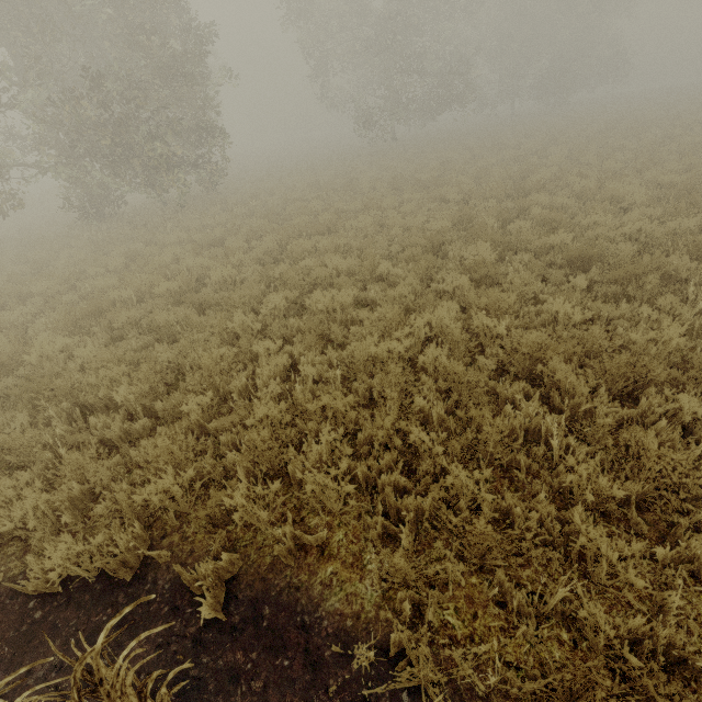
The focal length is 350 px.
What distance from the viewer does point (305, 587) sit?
3.12 meters

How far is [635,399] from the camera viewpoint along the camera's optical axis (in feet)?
14.2

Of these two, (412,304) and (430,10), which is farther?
(430,10)

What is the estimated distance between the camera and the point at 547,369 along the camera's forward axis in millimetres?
4695

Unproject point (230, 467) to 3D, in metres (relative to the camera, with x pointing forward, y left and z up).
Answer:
(4.18, 1.43, -1.39)

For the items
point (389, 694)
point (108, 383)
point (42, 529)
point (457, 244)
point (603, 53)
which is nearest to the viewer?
point (389, 694)

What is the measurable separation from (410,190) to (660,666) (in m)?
14.3

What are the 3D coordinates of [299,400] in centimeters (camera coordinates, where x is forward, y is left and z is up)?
(428, 62, -61)

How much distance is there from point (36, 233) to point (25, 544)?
70.0 ft

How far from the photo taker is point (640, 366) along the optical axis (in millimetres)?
4246

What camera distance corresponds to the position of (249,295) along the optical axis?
776 centimetres

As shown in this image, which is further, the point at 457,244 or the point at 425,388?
the point at 457,244

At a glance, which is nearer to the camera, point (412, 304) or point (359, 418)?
point (359, 418)

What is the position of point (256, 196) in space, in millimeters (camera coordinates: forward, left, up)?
(18078, 4887, 7937)

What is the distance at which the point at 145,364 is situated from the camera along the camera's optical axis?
533 centimetres

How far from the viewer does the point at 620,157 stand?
46.5 feet

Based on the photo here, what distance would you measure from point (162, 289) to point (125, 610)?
783 cm

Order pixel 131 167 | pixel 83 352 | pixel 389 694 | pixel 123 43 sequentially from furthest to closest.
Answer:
pixel 131 167, pixel 123 43, pixel 83 352, pixel 389 694

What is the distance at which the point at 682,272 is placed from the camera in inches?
227

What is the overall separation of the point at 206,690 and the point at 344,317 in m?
5.22

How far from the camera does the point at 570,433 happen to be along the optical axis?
406cm
